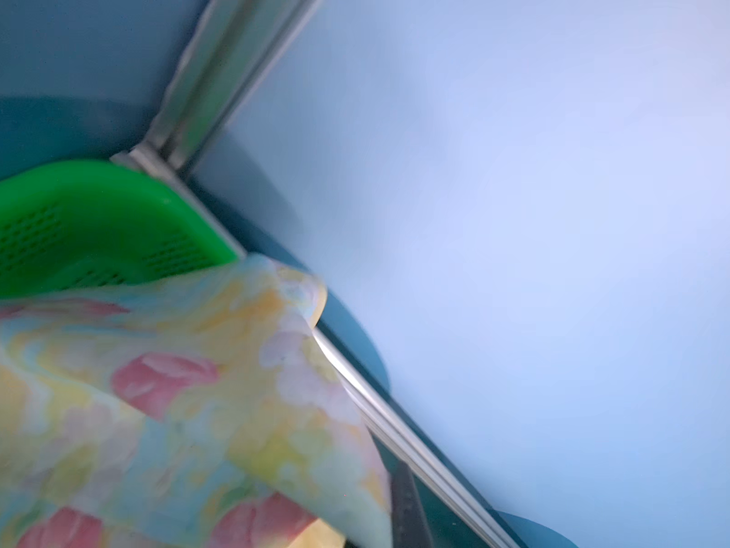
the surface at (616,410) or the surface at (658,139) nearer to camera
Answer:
surface at (658,139)
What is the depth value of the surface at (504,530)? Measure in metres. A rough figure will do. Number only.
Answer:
0.59
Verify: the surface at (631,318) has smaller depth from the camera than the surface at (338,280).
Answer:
yes
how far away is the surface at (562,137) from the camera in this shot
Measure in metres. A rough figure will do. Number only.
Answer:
0.17
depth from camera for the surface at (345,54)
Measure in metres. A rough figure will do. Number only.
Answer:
0.20
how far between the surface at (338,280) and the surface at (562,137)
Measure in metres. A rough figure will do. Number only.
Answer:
0.22
